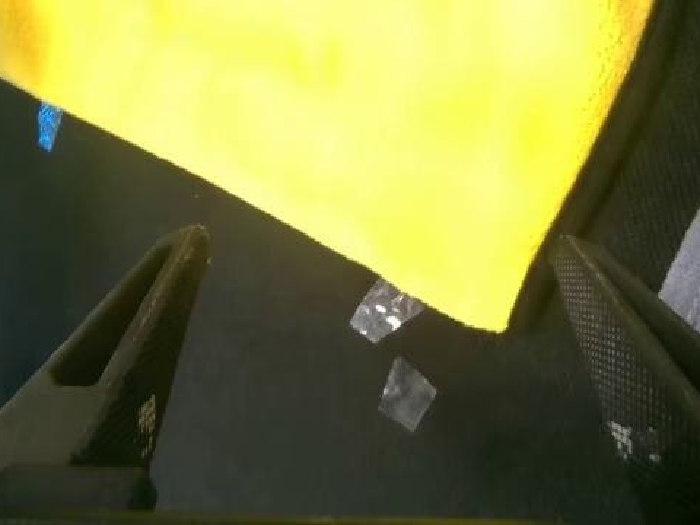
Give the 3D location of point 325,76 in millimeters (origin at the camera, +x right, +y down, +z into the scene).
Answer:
(-9, -67, 171)

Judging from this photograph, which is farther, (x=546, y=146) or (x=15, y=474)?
(x=546, y=146)

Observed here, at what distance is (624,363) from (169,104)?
0.624 ft

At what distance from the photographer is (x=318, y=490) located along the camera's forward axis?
0.218 meters

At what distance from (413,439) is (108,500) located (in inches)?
5.95

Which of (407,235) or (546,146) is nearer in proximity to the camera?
(546,146)

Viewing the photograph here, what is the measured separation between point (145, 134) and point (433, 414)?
17.3 centimetres

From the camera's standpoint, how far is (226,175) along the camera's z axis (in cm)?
19.6

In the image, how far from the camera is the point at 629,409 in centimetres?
9.1

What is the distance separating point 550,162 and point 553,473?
11.2 cm

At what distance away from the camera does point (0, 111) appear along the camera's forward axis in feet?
0.834

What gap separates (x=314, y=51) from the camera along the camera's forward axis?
0.559 ft

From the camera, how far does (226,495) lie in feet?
0.794

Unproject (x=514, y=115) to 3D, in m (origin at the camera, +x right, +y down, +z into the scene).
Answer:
(0.050, -0.045, 0.147)

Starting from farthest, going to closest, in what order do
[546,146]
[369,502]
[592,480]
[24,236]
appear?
[24,236] > [369,502] > [592,480] > [546,146]

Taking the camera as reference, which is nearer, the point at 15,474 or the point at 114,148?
the point at 15,474

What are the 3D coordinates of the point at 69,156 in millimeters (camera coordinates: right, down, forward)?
(-145, -54, 240)

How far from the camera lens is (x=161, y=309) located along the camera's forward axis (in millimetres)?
93

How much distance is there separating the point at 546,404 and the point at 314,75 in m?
0.145

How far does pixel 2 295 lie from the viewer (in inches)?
11.30

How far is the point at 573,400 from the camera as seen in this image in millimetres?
165

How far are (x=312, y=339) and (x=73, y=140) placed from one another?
16.0cm

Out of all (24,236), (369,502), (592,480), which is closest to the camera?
(592,480)
